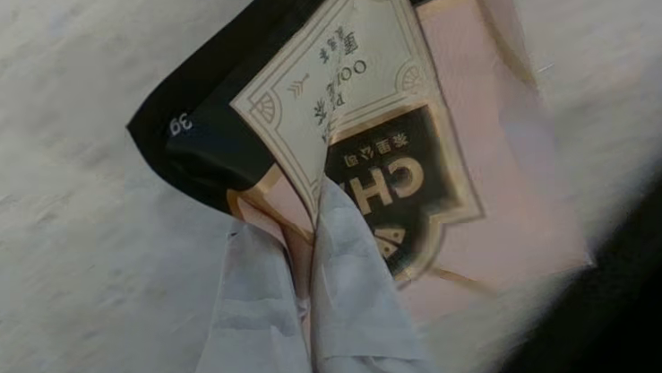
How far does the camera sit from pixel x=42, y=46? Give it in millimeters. About 105 mm from the camera.
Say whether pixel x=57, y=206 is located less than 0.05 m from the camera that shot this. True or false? False.
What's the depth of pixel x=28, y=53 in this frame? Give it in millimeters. Somewhere near 104 mm.
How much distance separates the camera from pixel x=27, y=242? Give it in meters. Depth: 0.111 m.
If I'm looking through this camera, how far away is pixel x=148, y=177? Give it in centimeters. About 11.8 cm from the camera.
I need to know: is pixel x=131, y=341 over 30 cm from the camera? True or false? False.
